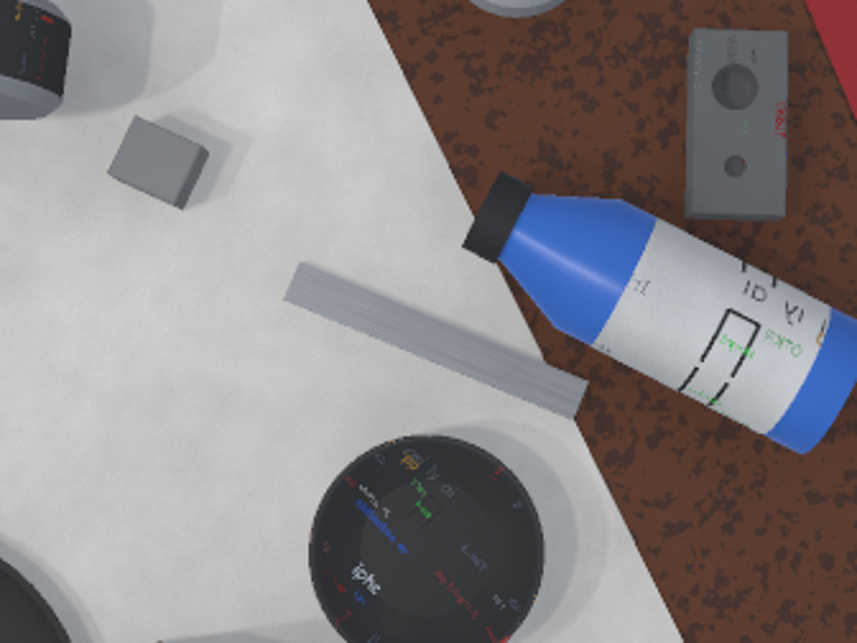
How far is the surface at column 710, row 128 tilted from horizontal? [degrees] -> 0
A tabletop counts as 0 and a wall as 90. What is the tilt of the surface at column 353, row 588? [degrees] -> 39
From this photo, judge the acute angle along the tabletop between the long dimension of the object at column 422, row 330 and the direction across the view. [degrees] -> 23
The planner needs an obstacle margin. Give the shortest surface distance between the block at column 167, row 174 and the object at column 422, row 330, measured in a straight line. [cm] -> 4.6
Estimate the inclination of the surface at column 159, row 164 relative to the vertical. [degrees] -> 90
